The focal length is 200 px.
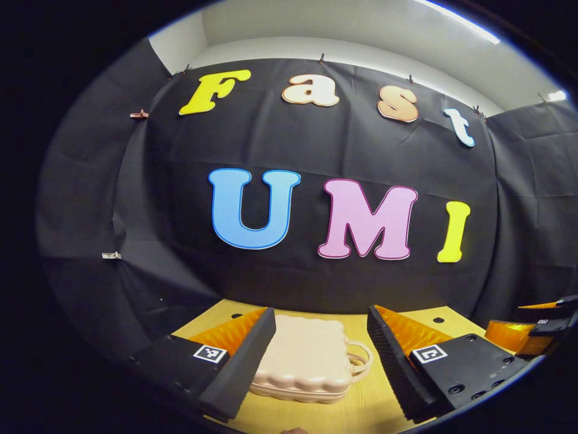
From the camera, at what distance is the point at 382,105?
2.128 feet

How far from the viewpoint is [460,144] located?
57.2 centimetres

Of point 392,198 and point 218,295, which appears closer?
point 392,198

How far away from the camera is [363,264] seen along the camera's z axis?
2.170ft

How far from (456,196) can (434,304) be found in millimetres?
581

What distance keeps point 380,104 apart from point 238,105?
0.631 metres

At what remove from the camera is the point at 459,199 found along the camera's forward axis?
1.878ft

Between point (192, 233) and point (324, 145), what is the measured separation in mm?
661

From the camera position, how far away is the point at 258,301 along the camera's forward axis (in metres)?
0.772

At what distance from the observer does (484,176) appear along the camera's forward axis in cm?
54.1

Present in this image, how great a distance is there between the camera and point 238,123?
698mm

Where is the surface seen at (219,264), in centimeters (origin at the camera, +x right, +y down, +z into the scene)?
(-30.2, 22.5, 76.2)

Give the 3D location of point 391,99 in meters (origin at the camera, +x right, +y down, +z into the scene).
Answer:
(0.442, -0.632, 0.643)

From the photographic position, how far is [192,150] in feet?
2.352

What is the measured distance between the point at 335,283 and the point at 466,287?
68.8 cm

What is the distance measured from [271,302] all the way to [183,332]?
41.3 cm

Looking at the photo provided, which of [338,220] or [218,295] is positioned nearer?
[338,220]

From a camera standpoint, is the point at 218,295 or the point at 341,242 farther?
the point at 218,295

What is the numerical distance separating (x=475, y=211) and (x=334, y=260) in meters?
0.700

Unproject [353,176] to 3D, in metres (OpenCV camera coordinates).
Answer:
(0.226, -0.165, 0.648)

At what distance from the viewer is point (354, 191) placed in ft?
2.102
